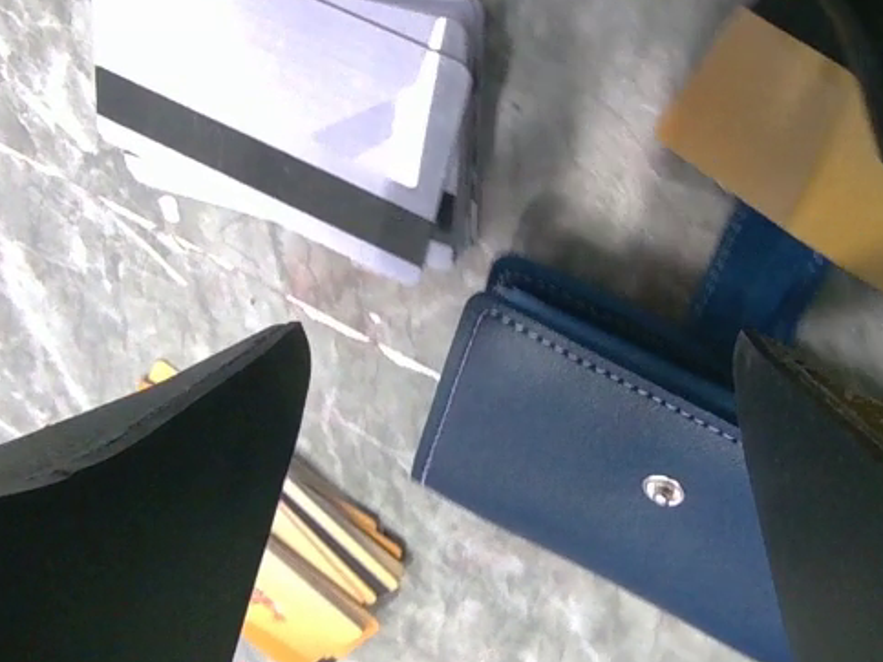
[request] Q: lateral offset of the card holder at (582, 450) from the end effector's fingertips. [mm] A rough figure will do. Format: JSON Count right as positive.
[reply] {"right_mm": 13}
[request] Range to the card holder at (582, 450) (mm)? A rough figure will do. Format: JSON
[reply] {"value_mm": 167}
